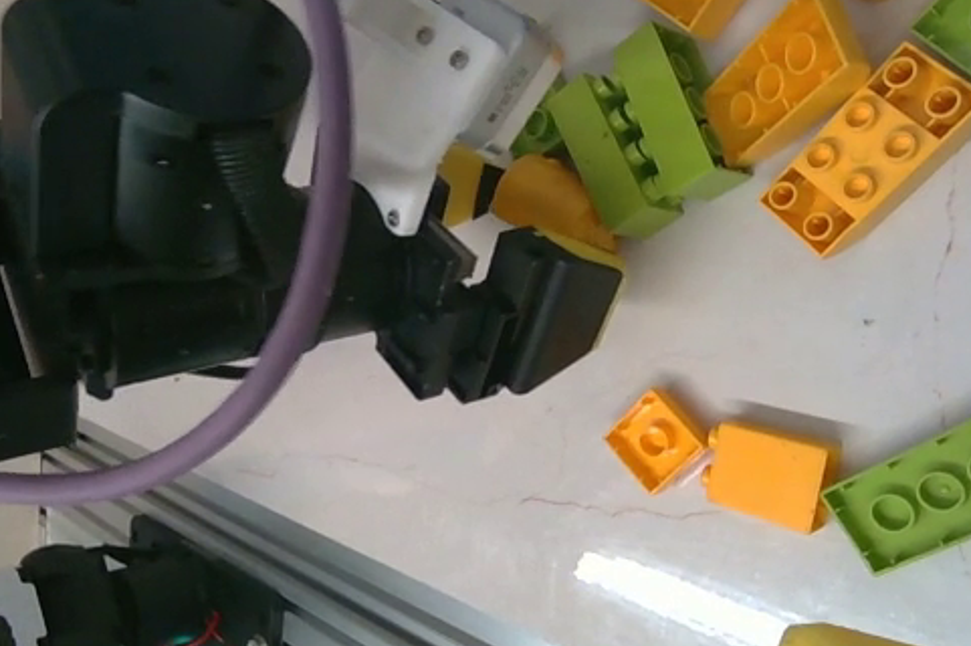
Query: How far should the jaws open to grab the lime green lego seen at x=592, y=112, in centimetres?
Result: Around 2.6 centimetres across.
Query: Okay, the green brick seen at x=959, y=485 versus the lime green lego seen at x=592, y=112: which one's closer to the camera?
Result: I'd say the green brick.
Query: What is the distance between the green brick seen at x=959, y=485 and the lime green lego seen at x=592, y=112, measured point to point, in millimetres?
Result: The distance is about 181 millimetres.
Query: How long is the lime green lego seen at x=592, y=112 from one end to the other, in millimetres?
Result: It measures roughly 68 millimetres.
